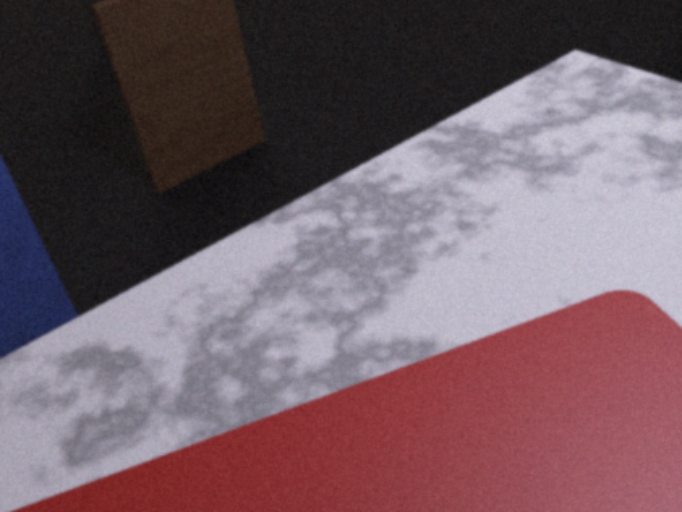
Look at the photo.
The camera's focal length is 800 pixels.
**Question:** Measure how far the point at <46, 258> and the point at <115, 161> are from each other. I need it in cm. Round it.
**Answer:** 91 cm

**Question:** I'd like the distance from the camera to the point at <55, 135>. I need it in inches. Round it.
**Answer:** 107 in

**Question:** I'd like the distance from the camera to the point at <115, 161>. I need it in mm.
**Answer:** 2510 mm

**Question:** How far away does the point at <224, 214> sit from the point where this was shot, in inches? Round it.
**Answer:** 86 in

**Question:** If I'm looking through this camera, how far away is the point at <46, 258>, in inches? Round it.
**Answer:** 65 in

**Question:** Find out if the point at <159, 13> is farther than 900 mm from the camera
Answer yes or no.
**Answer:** Yes

